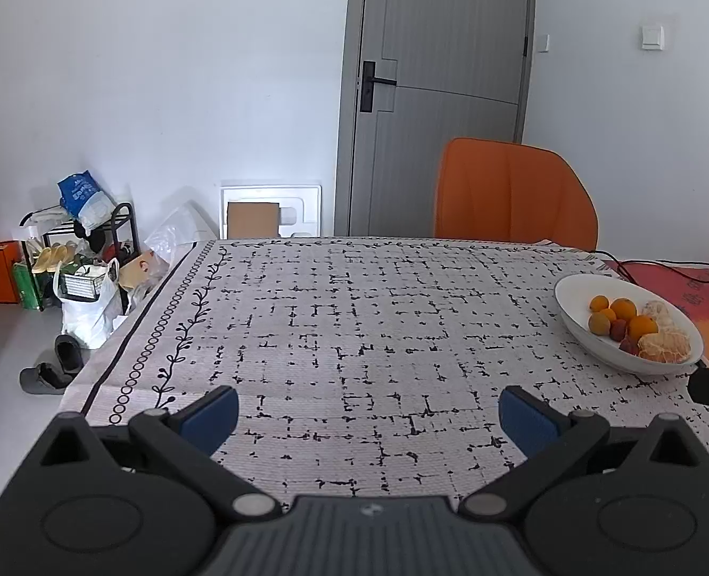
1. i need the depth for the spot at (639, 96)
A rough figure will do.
36 inches.
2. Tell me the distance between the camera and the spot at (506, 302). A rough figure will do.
18 inches.
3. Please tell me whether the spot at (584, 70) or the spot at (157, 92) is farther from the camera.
The spot at (157, 92).
